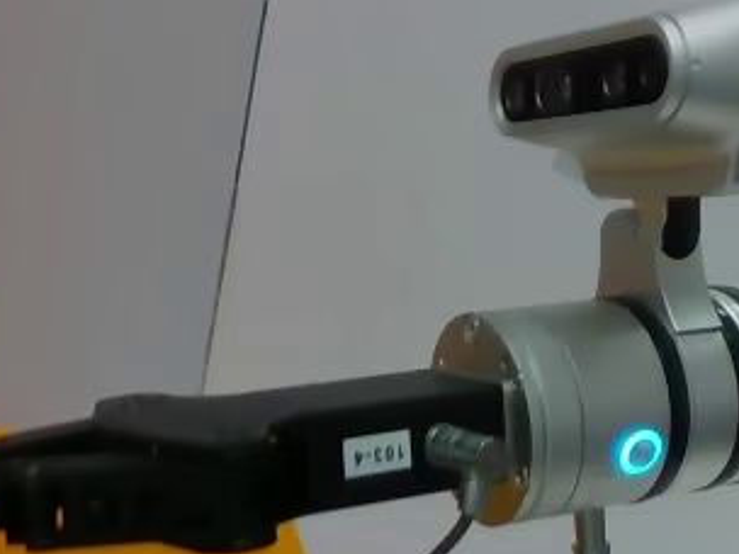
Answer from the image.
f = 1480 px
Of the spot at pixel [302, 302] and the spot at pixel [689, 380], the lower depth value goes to the spot at pixel [689, 380].
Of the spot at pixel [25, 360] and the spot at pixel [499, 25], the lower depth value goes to the spot at pixel [25, 360].
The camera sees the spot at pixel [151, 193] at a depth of 78 cm.
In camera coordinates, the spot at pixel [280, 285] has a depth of 87 cm.
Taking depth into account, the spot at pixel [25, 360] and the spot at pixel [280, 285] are 20 cm apart.
